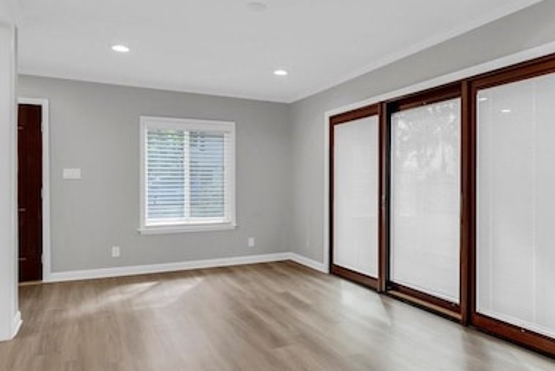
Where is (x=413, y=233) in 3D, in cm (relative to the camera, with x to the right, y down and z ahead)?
(139, 49, 426)

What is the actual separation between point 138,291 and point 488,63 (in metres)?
4.34

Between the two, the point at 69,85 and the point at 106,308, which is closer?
the point at 106,308

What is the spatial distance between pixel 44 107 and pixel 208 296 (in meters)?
3.10

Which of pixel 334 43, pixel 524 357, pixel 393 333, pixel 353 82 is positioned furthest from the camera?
pixel 353 82

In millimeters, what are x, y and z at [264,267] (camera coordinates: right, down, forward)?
(-142, 1161, 6348)

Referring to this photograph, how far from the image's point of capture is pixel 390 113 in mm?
4621

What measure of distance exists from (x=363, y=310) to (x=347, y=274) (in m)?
1.30

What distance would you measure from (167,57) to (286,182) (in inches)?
110

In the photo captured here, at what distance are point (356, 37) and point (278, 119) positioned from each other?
309 centimetres

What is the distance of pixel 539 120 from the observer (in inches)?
112

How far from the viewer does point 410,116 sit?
430 centimetres

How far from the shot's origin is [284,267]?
6306 millimetres

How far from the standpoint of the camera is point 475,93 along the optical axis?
3405 millimetres

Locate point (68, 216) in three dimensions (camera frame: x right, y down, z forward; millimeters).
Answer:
(-2504, 371, 5910)

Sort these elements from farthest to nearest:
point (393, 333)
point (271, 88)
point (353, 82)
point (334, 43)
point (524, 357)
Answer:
point (271, 88) > point (353, 82) > point (334, 43) > point (393, 333) > point (524, 357)

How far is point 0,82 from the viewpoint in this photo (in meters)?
3.65

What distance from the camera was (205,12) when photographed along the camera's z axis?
3.52 m

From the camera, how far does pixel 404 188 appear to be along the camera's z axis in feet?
14.4

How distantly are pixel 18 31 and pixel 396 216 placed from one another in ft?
12.8

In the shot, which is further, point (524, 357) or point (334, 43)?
point (334, 43)

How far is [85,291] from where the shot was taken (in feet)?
17.6

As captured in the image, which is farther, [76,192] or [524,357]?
[76,192]
